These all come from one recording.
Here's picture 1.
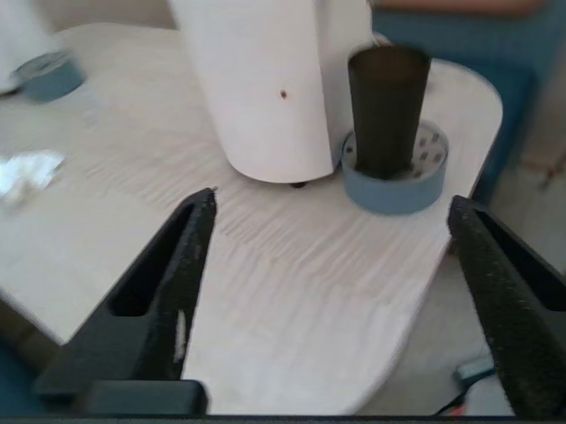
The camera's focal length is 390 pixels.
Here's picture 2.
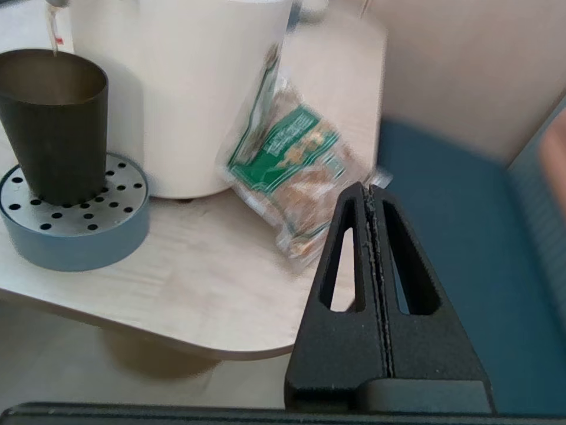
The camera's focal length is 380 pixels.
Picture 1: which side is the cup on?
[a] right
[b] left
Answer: a
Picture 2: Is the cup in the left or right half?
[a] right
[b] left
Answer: b
